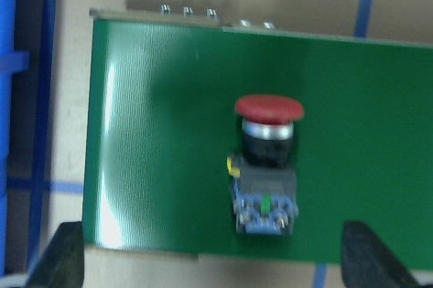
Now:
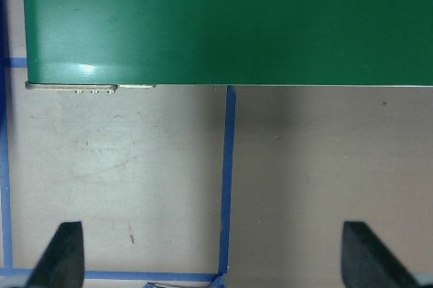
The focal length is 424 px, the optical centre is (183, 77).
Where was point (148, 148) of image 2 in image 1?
out of view
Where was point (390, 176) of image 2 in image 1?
out of view
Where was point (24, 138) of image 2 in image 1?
hidden
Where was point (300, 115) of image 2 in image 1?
hidden
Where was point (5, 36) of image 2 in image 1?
[48, 154]
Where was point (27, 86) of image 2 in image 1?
hidden
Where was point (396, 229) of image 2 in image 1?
out of view
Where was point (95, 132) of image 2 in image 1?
[148, 279]
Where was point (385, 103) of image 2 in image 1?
out of view
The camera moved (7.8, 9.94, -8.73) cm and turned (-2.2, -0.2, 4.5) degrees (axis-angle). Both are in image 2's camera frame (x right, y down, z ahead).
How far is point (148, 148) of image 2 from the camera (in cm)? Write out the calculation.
In image 1: out of view, so can't triangulate
Estimated depth ≈ 45.1 cm
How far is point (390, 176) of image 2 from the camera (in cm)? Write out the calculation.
In image 1: out of view, so can't triangulate
Estimated depth ≈ 45.5 cm
